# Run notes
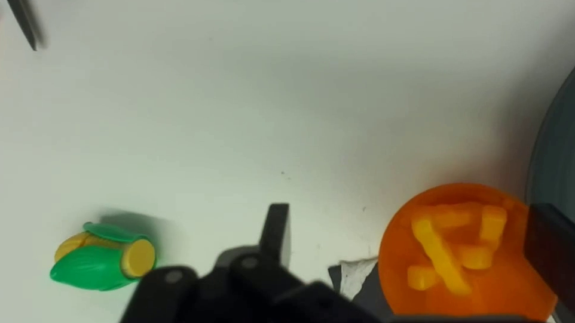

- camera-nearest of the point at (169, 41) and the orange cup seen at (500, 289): The orange cup seen at (500, 289).
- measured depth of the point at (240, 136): 308 millimeters.
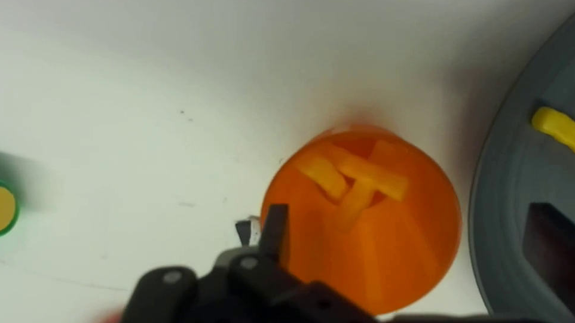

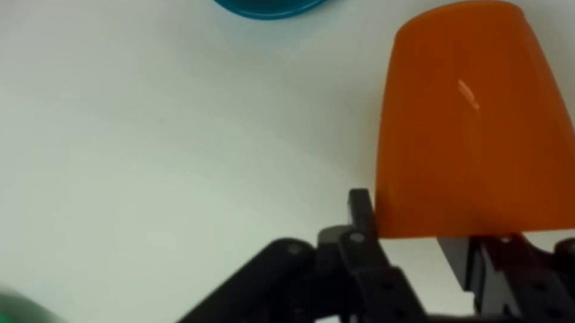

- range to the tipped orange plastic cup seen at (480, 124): 133 millimeters.
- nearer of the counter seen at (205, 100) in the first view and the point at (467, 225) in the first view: The point at (467, 225) in the first view.
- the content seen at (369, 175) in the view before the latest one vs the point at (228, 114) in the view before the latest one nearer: The content seen at (369, 175) in the view before the latest one.
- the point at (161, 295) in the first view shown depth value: 103 millimeters.
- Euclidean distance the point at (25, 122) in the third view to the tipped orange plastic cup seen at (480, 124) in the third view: 258 millimeters.
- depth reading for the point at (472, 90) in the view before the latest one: 221 millimeters.
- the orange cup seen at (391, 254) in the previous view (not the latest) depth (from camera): 176 millimeters.
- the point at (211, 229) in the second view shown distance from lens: 266 millimeters.
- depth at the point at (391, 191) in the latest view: 148 millimeters.
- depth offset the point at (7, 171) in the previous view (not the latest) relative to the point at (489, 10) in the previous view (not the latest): 62 millimeters.
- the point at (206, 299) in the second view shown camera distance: 112 millimeters.
